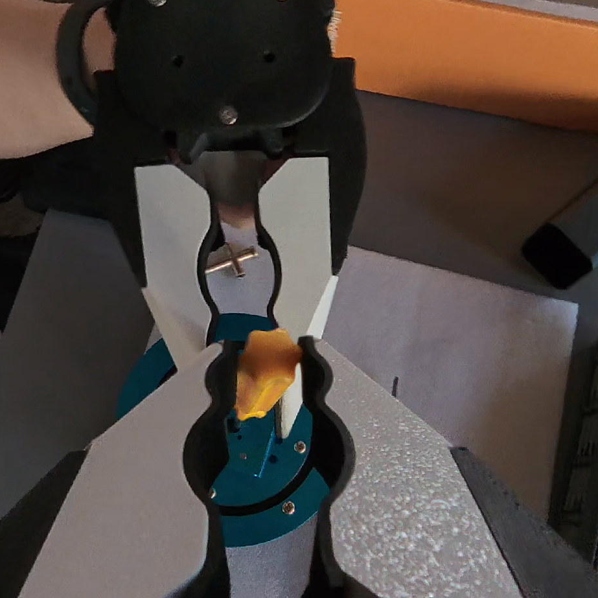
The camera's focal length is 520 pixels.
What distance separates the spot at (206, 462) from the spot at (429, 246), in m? Estimated: 0.321 m.
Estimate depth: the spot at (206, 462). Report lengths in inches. Somewhere near 3.8 in.
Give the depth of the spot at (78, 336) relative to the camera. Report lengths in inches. 13.8 in, roughly.
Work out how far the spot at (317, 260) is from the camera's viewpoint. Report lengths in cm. Approximately 19.1 cm.
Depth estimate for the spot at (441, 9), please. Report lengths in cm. 36.3 cm, roughly.
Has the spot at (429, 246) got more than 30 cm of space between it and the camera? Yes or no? Yes
